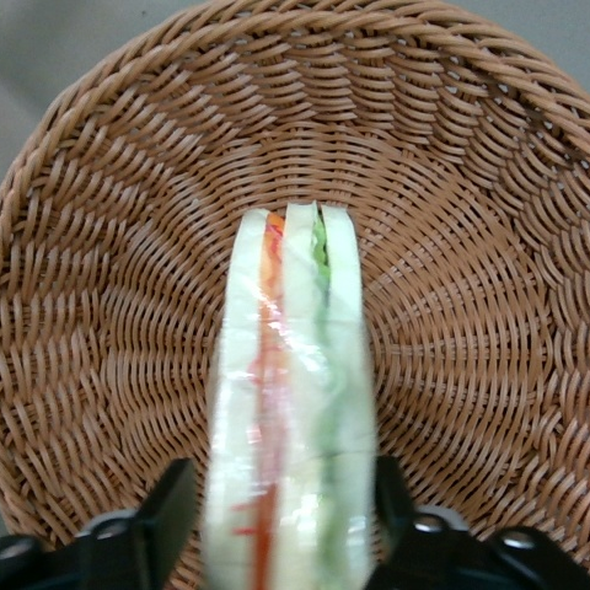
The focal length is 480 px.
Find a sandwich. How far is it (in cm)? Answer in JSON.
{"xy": [293, 406], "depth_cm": 14.7}
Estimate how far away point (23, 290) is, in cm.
21.6
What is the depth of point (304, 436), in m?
0.143
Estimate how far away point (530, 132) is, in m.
0.177
